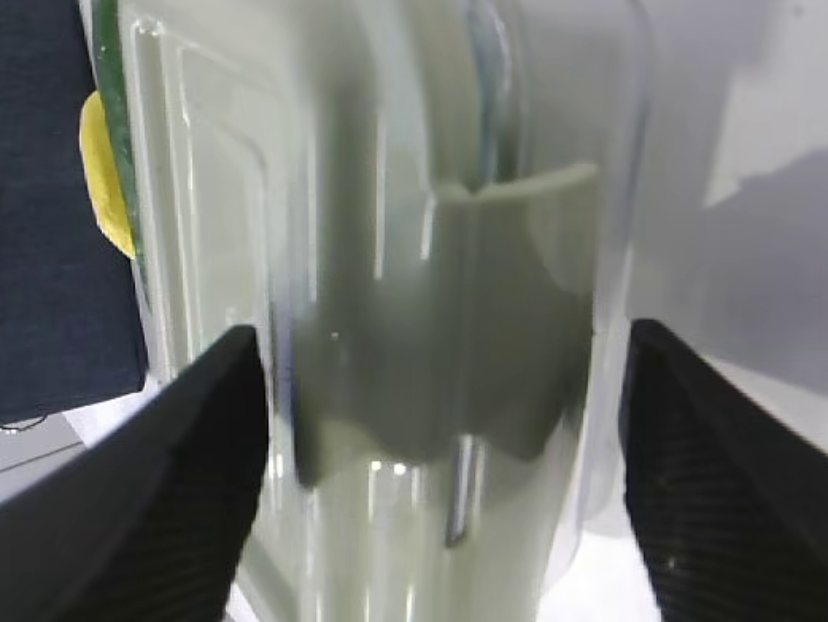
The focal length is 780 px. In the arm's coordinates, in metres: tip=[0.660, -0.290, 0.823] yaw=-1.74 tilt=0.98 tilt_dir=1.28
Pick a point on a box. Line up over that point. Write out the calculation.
Box: pixel (380, 163)
Where the gripper would land: (437, 375)
Gap right in the picture: about 0.013 m (measured parallel to the ground, though from here the point appears left of the landing spot)
Gap up in the picture: about 0.039 m
Picture right, in the arm's axes = (cos(yaw), sin(yaw)) = (cos(-1.74), sin(-1.74)) = (-0.168, -0.986)
Picture up, in the arm's axes = (-sin(yaw), cos(yaw)) = (0.986, -0.168)
Move = gap right * picture right + gap up * picture up = 0.013 * (-0.168, -0.986) + 0.039 * (0.986, -0.168) = (0.036, -0.019) m
New position = tip + move = (0.660, -0.290) + (0.036, -0.019) = (0.696, -0.309) m
Distance to move = sqrt(0.036^2 + (-0.019)^2) = 0.041 m
Lined up before the move (within 0.02 m)? 0.041 >= 0.02, so no
